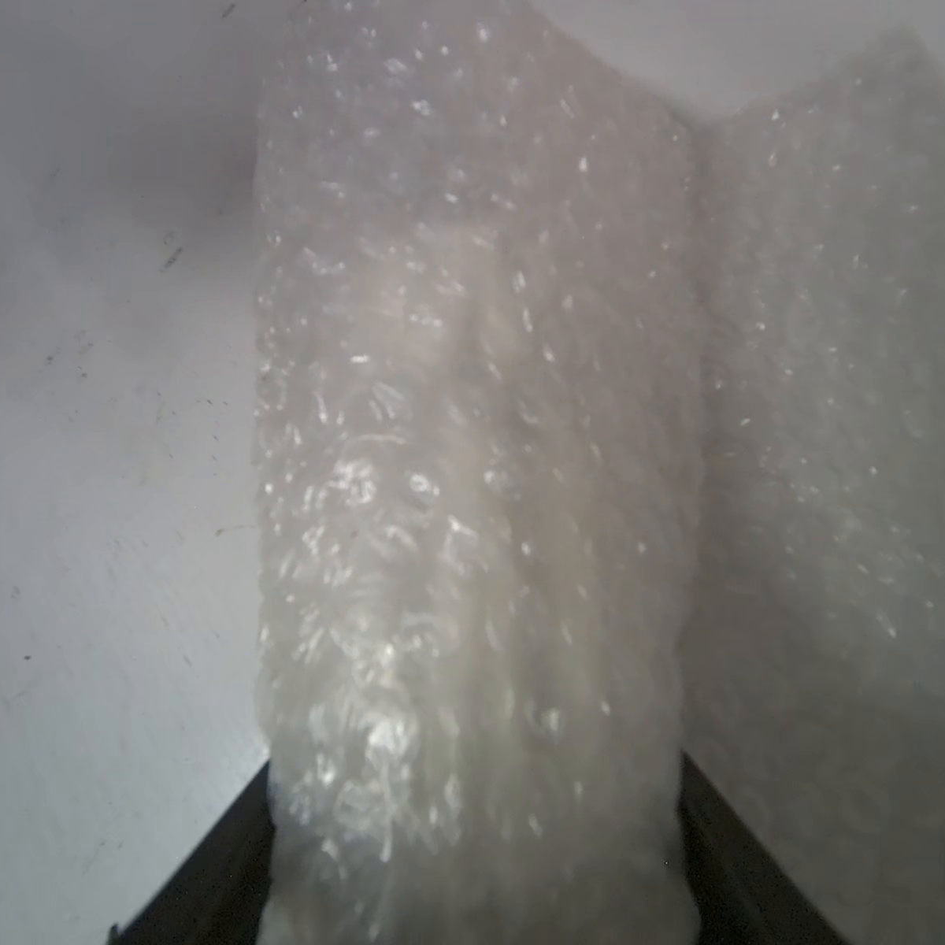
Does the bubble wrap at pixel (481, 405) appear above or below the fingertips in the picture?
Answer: above
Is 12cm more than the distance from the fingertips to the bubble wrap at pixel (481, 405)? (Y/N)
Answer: Y
